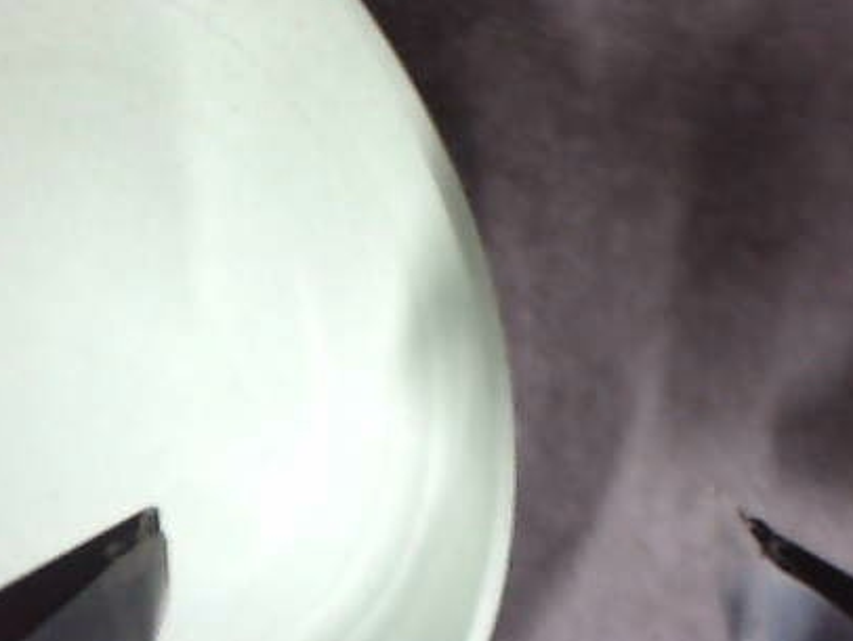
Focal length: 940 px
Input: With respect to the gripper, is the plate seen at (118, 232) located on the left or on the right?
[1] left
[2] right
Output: 1
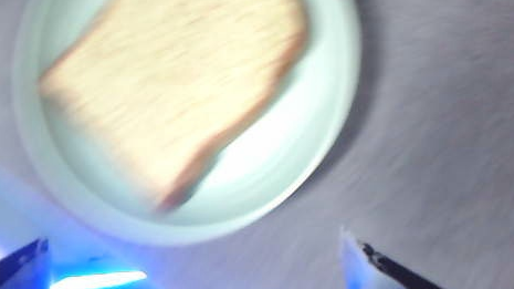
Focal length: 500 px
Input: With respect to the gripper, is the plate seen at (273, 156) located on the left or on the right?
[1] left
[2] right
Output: 2
